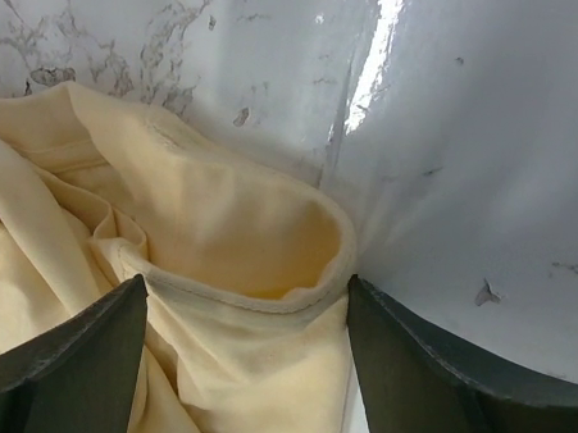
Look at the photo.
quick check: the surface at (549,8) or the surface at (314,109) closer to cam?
surface at (549,8)
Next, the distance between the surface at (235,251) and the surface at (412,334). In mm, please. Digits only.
68
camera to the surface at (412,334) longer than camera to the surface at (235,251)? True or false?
false
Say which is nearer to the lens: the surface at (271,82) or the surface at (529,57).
surface at (529,57)
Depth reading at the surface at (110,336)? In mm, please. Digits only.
111
